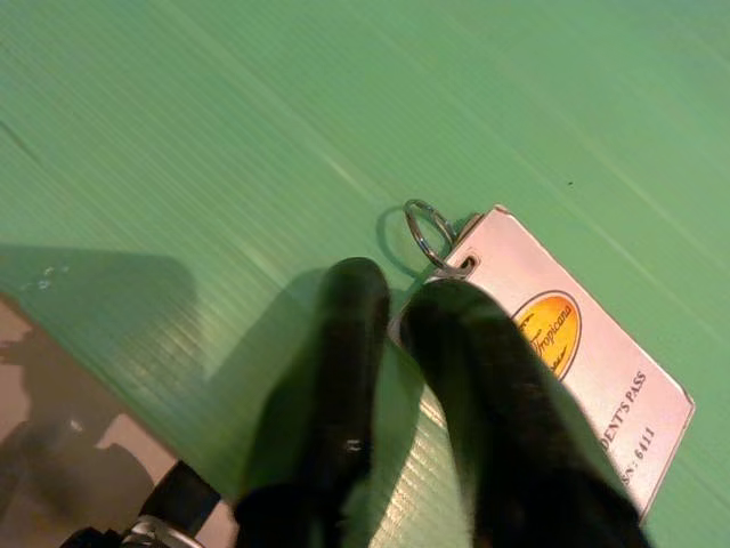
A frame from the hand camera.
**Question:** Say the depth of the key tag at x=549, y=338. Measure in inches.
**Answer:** 4.5 in.

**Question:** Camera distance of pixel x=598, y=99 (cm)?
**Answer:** 16.2 cm.

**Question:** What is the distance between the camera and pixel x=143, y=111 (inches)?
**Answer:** 4.4 in.

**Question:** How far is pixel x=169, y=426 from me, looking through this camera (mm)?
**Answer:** 91 mm.

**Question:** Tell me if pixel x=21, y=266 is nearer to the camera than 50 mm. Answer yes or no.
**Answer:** No.

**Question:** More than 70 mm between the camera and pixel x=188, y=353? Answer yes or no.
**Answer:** Yes.

